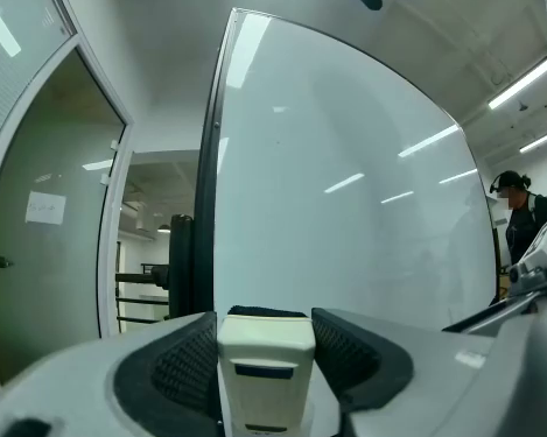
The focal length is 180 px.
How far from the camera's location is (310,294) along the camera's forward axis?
0.181 m

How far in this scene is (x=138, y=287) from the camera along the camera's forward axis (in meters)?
2.587

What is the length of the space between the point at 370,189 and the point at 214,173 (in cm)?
21.6

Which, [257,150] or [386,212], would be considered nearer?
[257,150]

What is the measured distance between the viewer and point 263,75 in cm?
23.9

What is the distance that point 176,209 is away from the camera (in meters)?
3.718

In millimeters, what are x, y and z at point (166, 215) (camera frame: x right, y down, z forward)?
(-2499, -107, 3681)

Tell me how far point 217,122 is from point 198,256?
15.7cm

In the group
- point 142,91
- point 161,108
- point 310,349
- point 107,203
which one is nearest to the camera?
point 310,349

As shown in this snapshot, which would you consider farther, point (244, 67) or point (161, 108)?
point (161, 108)

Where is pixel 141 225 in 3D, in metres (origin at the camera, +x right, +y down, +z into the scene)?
(-3.017, 0.128, 3.411)

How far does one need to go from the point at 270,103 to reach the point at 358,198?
7.14 inches

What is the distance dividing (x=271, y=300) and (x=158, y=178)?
4.085m

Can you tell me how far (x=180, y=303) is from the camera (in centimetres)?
13.1

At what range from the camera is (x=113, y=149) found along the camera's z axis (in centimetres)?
117.5

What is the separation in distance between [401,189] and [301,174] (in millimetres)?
200

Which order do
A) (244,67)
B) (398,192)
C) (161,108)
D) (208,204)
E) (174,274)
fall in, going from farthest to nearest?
(161,108), (398,192), (244,67), (208,204), (174,274)

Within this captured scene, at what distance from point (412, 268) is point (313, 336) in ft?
0.864

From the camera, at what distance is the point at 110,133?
3.615ft

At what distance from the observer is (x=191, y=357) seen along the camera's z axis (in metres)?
0.059

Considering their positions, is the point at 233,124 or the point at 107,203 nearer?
the point at 233,124

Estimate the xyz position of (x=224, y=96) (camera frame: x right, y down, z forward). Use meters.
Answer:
(-0.063, -0.166, 0.206)

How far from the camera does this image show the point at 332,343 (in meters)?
0.069
